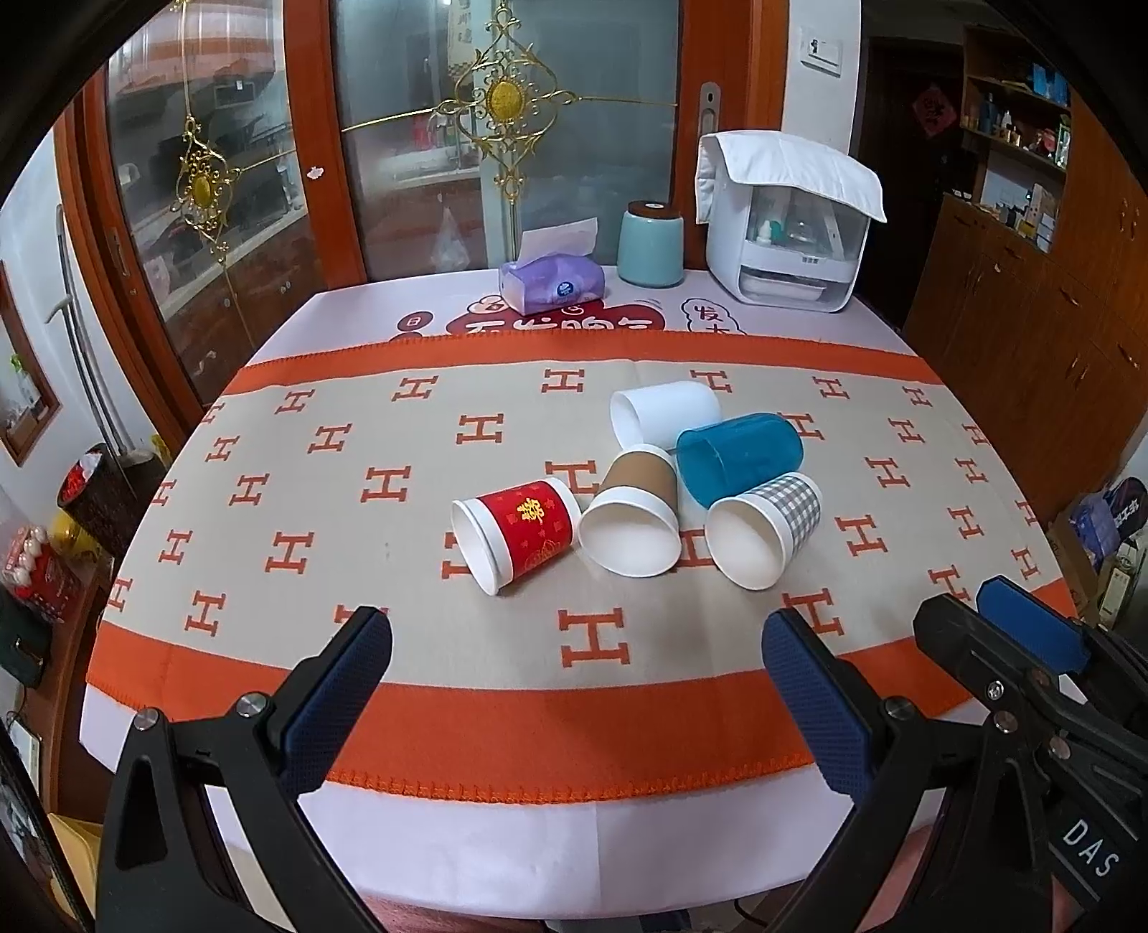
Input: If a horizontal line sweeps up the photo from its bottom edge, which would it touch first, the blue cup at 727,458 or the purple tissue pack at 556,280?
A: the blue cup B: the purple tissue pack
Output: A
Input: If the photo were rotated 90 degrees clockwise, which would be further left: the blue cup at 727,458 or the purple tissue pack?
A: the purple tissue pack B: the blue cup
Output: B
